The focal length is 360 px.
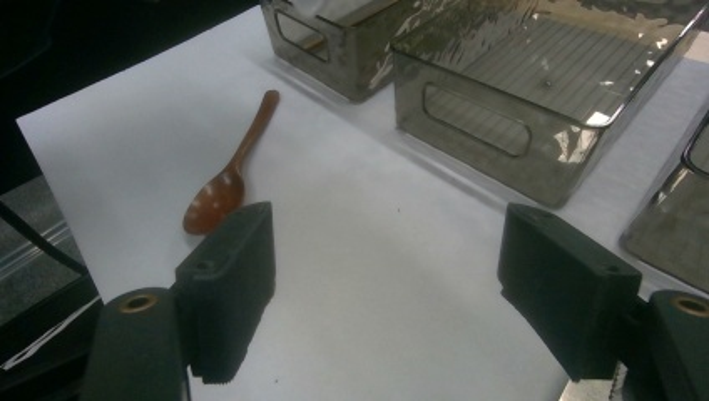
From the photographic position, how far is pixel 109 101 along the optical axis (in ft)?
1.334

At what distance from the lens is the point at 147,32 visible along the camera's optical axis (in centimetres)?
94.2

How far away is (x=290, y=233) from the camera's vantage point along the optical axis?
26.9cm

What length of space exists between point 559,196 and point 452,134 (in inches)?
3.36

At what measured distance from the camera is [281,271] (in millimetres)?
250

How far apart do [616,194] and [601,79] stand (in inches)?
5.34

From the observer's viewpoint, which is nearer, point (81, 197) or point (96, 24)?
point (81, 197)

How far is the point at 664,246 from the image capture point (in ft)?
0.665

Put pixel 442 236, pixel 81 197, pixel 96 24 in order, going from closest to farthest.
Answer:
pixel 442 236 → pixel 81 197 → pixel 96 24

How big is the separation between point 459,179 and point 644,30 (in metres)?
0.264

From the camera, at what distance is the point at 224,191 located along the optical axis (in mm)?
285

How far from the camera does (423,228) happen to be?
0.844 feet

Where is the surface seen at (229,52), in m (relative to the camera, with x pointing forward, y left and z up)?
(0.440, 0.151, 0.180)

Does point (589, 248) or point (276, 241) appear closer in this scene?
point (589, 248)

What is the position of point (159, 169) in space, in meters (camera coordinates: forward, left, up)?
(0.328, 0.176, 0.028)

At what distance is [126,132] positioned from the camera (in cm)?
36.7

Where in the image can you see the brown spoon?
(224,184)

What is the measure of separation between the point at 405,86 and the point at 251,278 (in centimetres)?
23.2
